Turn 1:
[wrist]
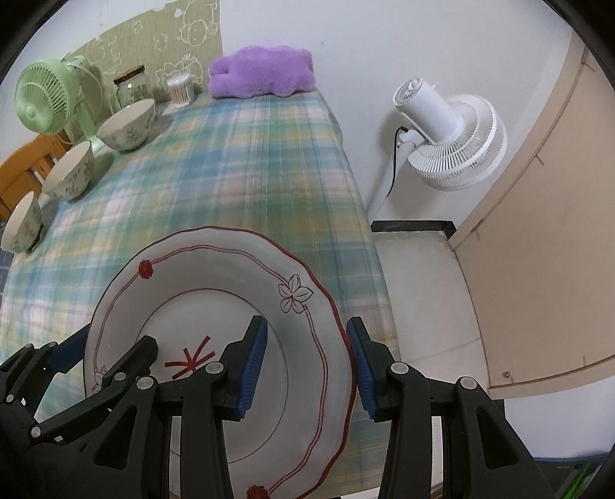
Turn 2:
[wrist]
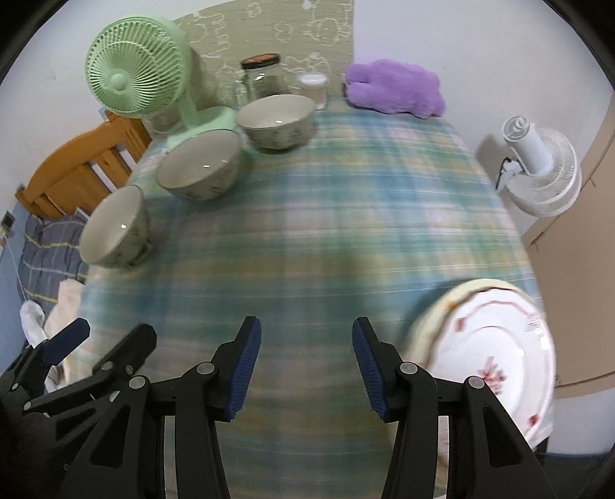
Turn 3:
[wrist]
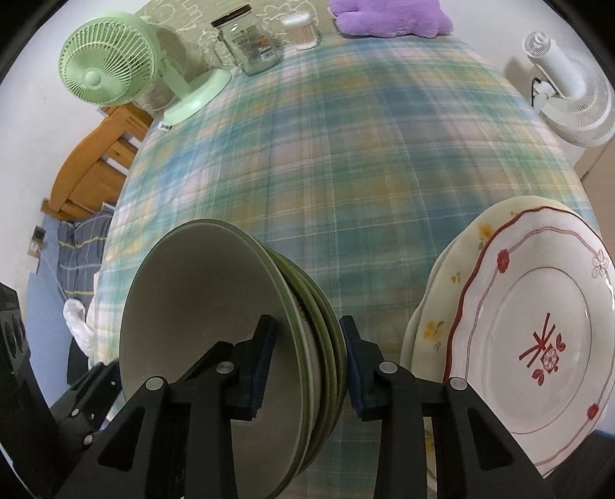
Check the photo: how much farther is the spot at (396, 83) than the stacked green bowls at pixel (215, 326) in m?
0.091 m

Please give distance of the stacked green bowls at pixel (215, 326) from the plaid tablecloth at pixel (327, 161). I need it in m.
0.171 m

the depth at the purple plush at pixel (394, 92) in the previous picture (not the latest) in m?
0.360 m

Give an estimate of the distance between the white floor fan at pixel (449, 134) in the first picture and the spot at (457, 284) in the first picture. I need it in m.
0.887 m

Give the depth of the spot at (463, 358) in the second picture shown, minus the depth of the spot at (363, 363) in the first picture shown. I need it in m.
0.086 m

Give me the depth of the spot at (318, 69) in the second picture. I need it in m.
0.396 m

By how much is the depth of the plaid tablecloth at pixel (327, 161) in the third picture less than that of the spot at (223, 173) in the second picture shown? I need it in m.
0.050 m

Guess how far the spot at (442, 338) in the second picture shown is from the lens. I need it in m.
0.160 m

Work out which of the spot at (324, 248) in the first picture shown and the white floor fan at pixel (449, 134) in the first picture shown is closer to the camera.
the spot at (324, 248) in the first picture shown

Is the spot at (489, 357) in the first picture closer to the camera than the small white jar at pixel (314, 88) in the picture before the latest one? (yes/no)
no

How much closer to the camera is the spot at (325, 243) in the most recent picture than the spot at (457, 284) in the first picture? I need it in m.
0.853 m

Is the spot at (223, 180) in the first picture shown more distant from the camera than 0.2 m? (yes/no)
yes

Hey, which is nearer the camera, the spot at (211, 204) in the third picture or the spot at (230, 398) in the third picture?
the spot at (230, 398) in the third picture

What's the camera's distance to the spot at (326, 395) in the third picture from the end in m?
0.095 m

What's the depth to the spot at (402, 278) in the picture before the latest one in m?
0.243 m

